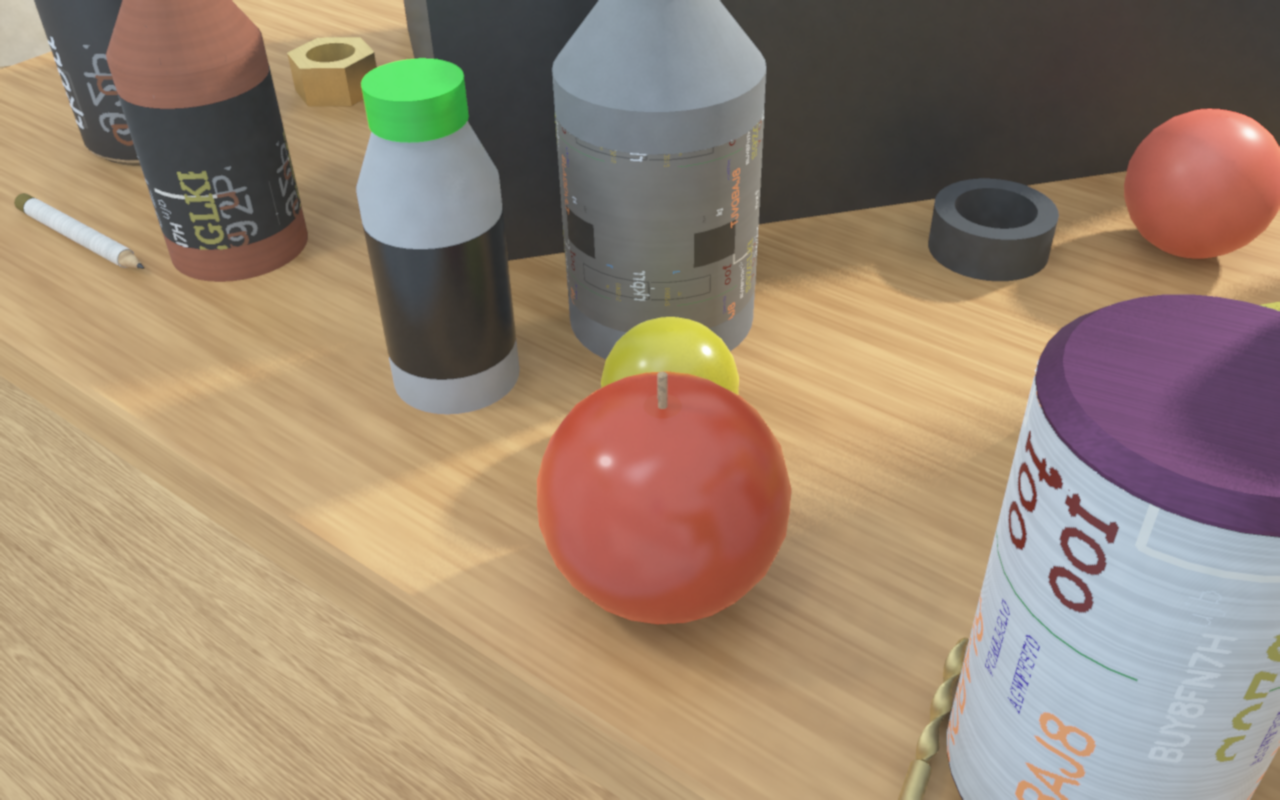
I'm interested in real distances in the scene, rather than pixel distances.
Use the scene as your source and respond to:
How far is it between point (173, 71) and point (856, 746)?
0.320m

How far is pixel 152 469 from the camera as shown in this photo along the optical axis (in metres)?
0.411

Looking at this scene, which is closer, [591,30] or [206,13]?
[591,30]

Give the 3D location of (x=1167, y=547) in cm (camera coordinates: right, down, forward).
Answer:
(8.8, 2.5, 19.5)

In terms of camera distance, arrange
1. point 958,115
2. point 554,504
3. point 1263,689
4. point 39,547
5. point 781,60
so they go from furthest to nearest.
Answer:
point 39,547 > point 958,115 > point 781,60 > point 554,504 > point 1263,689

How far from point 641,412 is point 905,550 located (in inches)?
3.95

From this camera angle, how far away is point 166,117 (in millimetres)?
420

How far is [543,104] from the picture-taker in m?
0.435

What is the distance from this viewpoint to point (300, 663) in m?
1.266

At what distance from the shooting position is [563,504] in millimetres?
296

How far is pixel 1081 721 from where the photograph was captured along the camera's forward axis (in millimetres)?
229

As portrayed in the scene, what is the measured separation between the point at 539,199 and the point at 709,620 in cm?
20.2

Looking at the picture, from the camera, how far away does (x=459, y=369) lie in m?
0.386

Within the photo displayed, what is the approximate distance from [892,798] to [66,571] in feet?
4.351

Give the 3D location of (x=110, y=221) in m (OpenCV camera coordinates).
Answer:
(-0.228, -0.077, 0.503)

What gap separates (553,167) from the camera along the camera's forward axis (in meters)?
0.451

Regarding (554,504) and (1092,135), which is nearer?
(554,504)
